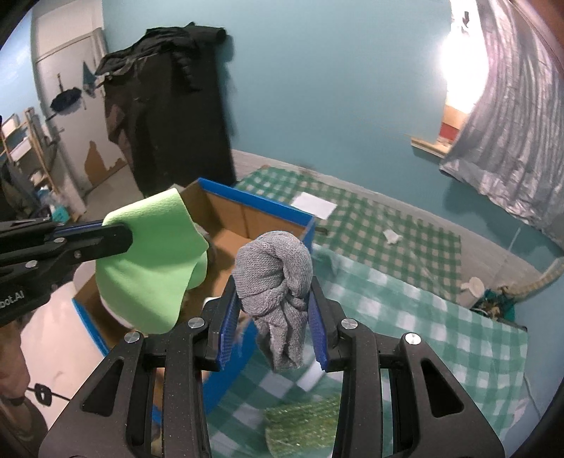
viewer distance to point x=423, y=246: 767 millimeters.
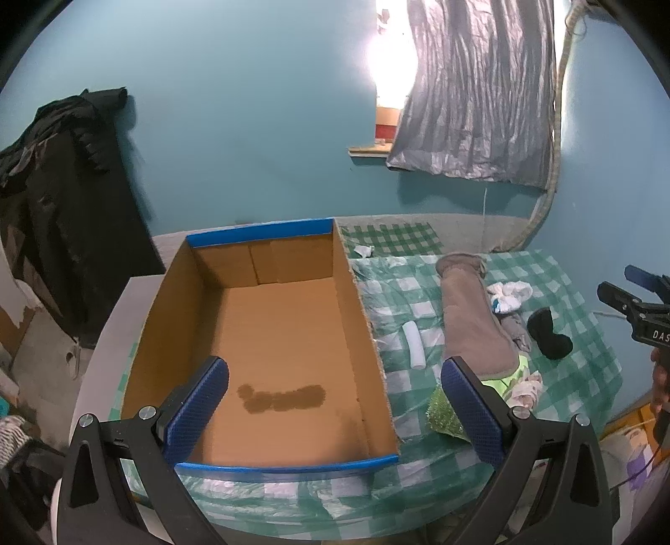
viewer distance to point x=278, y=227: 348 millimeters.
